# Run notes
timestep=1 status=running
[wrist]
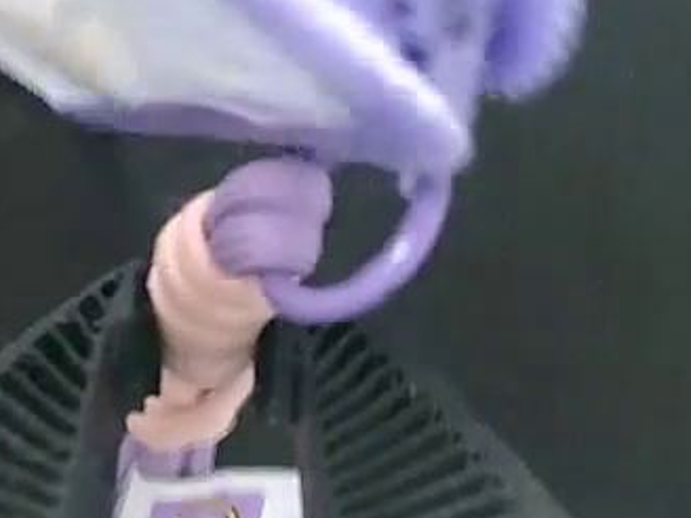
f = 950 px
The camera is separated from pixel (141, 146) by 0.246 metres.
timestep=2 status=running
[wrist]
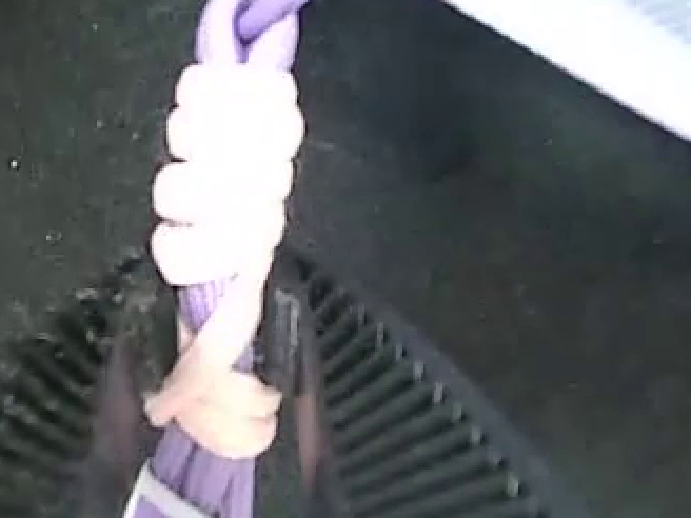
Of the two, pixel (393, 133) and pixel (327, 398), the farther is pixel (393, 133).
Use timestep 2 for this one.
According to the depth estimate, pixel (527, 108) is 0.190 metres from the camera.
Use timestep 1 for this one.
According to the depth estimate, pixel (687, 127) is 0.278 metres from the camera.
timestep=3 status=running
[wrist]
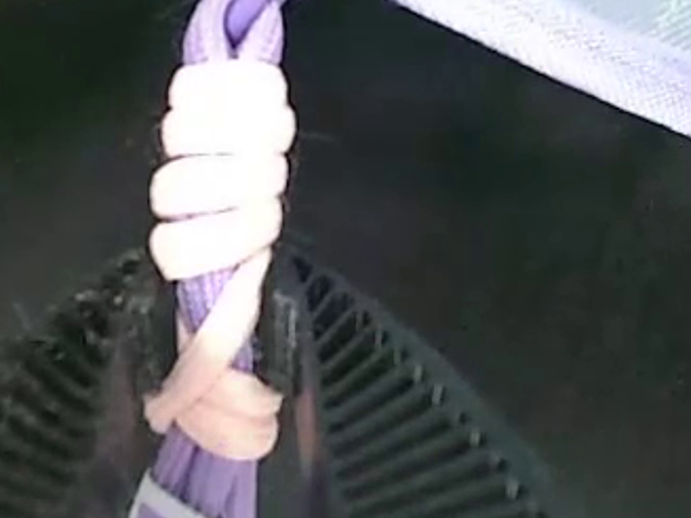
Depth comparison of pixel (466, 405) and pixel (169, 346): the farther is pixel (169, 346).
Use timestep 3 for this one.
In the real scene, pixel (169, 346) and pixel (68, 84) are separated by 0.105 metres, point to point.
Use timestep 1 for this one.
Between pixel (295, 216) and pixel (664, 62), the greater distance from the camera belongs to pixel (664, 62).
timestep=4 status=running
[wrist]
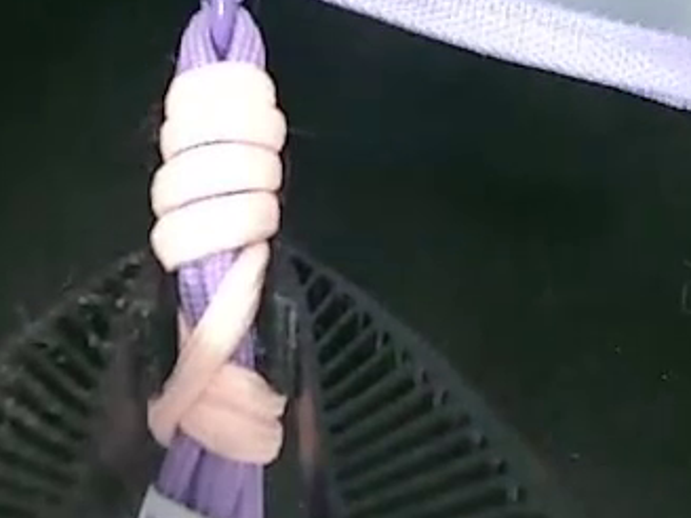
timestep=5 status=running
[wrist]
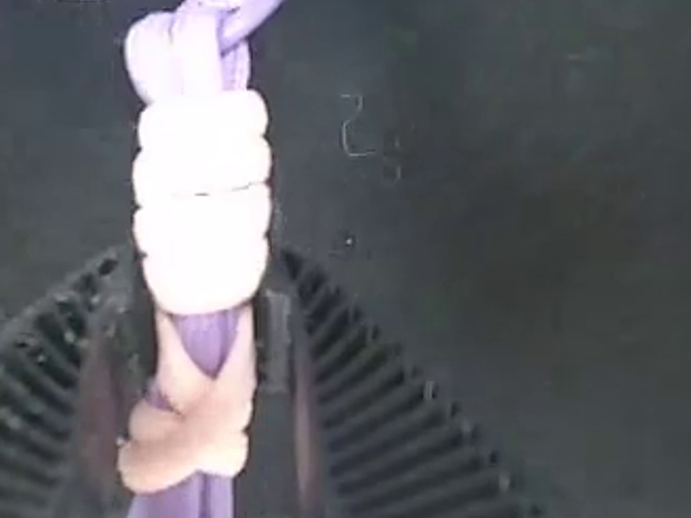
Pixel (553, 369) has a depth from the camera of 0.231 metres.
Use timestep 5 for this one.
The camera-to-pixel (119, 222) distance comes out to 0.197 metres.
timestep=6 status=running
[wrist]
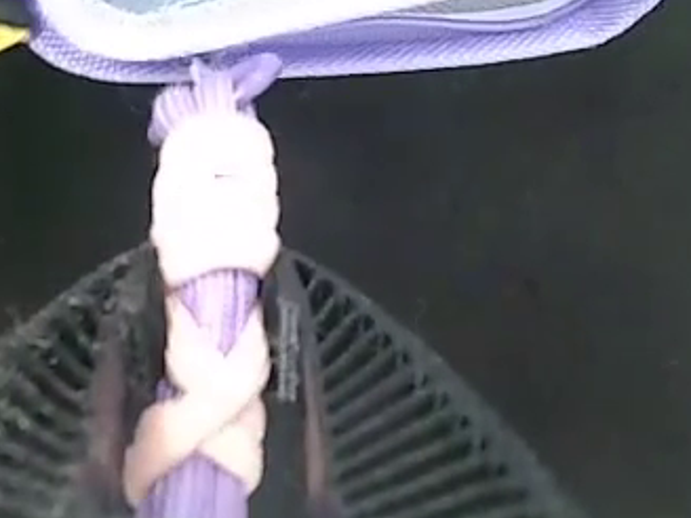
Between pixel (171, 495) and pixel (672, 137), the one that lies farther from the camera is pixel (672, 137).
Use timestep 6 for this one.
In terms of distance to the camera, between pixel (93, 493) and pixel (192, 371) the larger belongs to pixel (192, 371).
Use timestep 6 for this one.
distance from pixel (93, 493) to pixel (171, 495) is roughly 0.021 metres
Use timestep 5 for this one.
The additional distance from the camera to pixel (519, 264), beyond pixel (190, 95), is 0.092 metres.
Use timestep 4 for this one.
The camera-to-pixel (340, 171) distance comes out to 0.234 metres.
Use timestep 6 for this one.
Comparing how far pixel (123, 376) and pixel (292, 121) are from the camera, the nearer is pixel (123, 376).
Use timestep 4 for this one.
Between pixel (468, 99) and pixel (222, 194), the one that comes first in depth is pixel (222, 194).
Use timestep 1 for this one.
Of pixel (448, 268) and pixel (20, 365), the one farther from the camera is pixel (448, 268).
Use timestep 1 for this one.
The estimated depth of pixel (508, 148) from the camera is 0.266 metres.
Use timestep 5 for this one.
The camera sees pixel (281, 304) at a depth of 0.127 metres.
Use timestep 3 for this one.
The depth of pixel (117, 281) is 0.127 metres.
